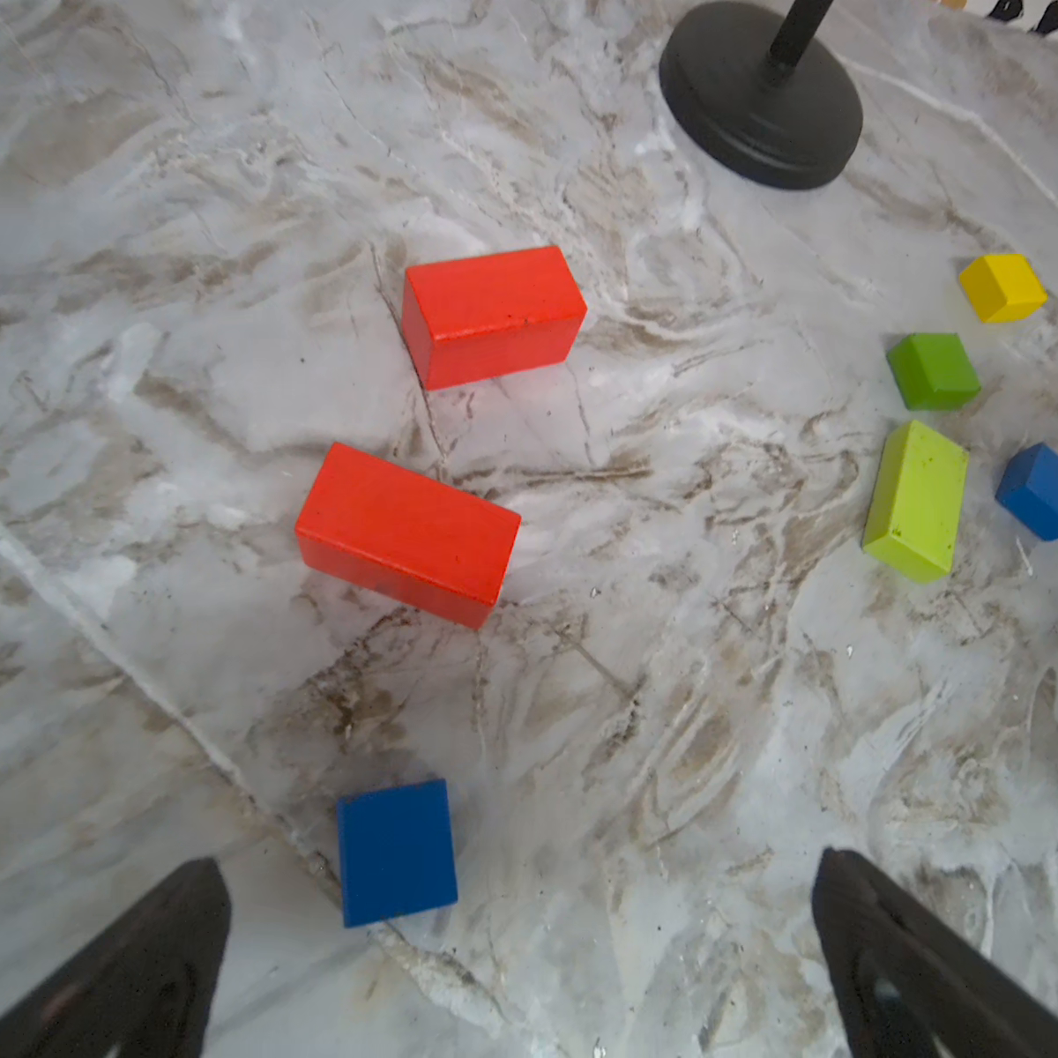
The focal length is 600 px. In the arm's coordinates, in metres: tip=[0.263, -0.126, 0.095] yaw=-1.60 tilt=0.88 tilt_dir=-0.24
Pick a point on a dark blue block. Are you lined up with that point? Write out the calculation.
Dark blue block: at (397, 852)
Spot straight below the gripper: (452, 867)
Offset right in the picture ≈ -0.015 m
Offset up in the picture ≈ 0.004 m
Picture right, in the arm's axes = (cos(yaw), sin(yaw)) = (cos(-1.60), sin(-1.60)) = (-0.029, -1.000)
Picture up, in the arm's axes = (-sin(yaw), cos(yaw)) = (1.000, -0.029)
Move = offset right * picture right + offset up * picture up = -0.015 * (-0.029, -1.000) + 0.004 * (1.000, -0.029) = (0.004, 0.015) m
Target = tip + move = (0.263, -0.126) + (0.004, 0.015) = (0.267, -0.111) m
Length of the move = sqrt(0.004^2 + 0.015^2) = 0.016 m
Lined up (within 0.02 m)? 0.016 < 0.02, so yes
